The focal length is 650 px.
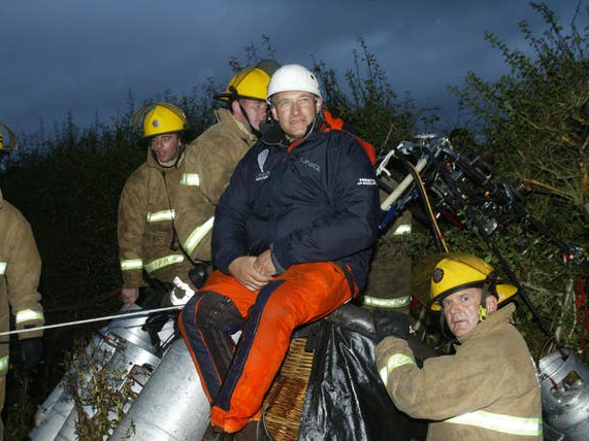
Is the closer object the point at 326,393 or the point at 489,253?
the point at 326,393

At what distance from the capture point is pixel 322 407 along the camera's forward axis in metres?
3.14

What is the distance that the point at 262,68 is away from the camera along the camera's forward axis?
5105 millimetres

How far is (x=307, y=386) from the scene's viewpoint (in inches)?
126

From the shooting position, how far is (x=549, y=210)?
434cm

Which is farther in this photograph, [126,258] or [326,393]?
[126,258]

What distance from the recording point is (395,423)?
3.21 metres

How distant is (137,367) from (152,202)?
77.2 inches

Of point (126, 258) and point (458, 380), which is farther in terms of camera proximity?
point (126, 258)

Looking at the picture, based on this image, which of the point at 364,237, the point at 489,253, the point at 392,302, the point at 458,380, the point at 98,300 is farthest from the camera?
the point at 98,300

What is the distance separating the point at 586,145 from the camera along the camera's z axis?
421 centimetres

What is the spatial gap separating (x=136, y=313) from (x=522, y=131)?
2.88m

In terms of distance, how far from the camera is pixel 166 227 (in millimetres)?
5706

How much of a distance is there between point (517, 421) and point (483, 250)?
1.63 m

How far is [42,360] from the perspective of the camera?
26.3ft

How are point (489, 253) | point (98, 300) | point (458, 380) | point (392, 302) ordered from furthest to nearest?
point (98, 300)
point (392, 302)
point (489, 253)
point (458, 380)

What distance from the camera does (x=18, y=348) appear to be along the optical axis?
474 cm

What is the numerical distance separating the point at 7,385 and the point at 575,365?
628 cm

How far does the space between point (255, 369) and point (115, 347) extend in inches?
71.1

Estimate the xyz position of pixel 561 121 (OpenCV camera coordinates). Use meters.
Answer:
(1.74, -0.65, 4.25)

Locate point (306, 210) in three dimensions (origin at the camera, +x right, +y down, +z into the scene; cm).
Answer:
(6, -5, 342)

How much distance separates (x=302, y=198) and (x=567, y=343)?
6.41 ft

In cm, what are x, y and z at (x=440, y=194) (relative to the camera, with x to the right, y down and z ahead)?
(93, -17, 414)
